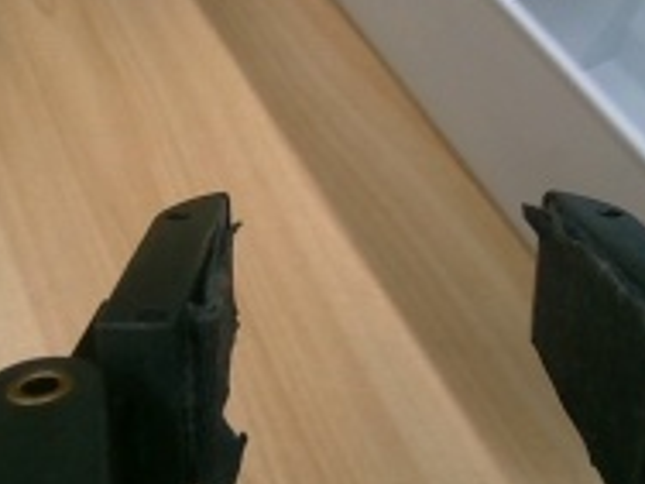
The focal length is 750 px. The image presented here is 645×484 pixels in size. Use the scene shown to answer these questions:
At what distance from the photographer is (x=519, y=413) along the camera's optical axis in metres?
0.20

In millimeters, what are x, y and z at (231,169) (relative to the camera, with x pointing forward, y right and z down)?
(240, -29, -23)

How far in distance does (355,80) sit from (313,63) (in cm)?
1.6

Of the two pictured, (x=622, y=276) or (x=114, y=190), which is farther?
(x=114, y=190)

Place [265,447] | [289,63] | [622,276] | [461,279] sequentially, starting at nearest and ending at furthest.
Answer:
1. [622,276]
2. [265,447]
3. [461,279]
4. [289,63]

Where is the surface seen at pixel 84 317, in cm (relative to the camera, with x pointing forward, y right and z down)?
(21.7, -6.9, 2.2)

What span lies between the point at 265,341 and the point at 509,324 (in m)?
0.07

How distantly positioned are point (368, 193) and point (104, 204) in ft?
0.27

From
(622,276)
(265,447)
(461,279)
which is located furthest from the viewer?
(461,279)

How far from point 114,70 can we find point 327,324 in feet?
0.39

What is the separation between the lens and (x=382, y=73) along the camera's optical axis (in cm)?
25.7

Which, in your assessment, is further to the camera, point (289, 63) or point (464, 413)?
point (289, 63)

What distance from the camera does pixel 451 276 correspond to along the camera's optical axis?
0.731ft

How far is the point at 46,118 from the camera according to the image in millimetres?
249

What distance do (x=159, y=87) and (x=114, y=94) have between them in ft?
0.05

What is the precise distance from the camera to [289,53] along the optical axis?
262 millimetres

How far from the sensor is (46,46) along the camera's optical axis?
264 mm

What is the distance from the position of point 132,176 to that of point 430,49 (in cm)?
10.2

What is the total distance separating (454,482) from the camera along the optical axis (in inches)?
7.74

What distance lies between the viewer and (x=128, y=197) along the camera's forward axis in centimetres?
23.5

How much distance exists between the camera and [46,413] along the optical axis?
6.4cm

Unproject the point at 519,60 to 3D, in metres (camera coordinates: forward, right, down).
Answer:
(0.171, 0.046, -0.042)
